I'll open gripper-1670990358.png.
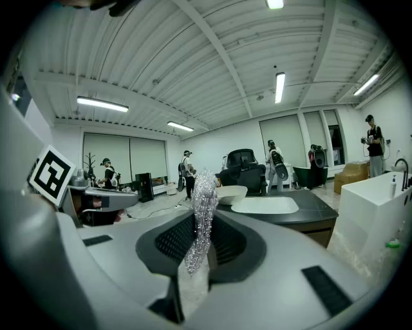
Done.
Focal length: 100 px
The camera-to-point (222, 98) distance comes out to 246 cm.
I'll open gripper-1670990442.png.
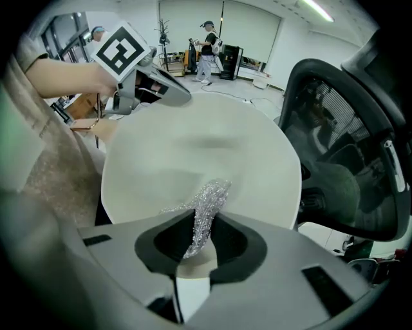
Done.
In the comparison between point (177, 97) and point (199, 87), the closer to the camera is point (177, 97).
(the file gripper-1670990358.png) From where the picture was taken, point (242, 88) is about 187 cm away.
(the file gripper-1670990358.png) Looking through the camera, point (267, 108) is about 300 cm away.
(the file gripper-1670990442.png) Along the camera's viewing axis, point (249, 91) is 208 cm out.
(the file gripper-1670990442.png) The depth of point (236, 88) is 212 cm.
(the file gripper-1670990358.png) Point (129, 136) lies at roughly 320 cm from the camera.
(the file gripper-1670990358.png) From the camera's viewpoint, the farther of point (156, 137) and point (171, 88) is point (156, 137).
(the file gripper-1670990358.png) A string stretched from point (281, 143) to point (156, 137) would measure 522 cm.
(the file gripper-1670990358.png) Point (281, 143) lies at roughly 306 cm from the camera.
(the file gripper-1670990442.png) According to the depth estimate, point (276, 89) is 245 cm from the camera.
